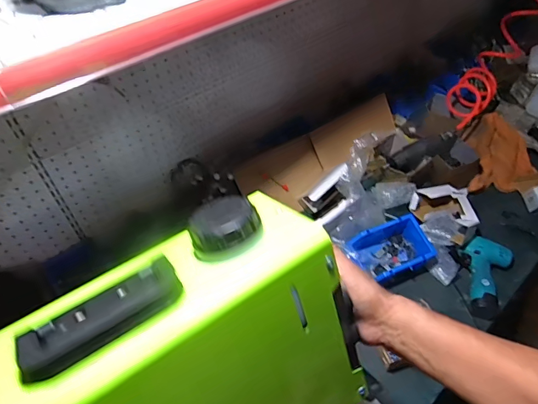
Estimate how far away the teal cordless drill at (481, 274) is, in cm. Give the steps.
Endpoints: (487, 238), (487, 320)
Real size ≈ 18.8 cm
Size in the image = 320 - 238 = 82 px
Focal length ≈ 410 px
Depth = focal length · real size / size in the image = 410 · 18.8 / 82 = 94.0 cm
